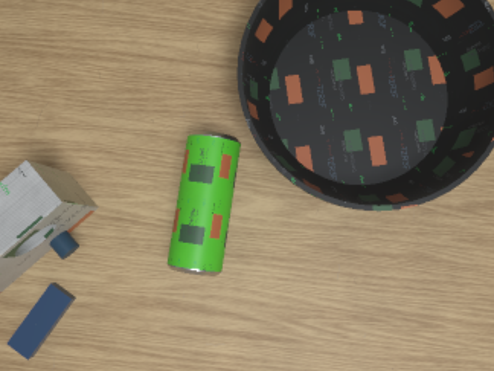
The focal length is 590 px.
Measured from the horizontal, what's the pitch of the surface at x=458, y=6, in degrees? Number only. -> 79
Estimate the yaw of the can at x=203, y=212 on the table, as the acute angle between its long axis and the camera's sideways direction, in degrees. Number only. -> 82
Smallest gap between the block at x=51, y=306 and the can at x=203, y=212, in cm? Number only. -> 10.1
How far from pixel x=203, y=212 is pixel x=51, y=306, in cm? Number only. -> 18.0
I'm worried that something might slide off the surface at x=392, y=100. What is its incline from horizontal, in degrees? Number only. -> 0
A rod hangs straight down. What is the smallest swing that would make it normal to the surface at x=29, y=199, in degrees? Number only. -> 0
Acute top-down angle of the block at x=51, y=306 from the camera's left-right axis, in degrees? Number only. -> 55
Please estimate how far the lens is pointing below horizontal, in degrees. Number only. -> 85
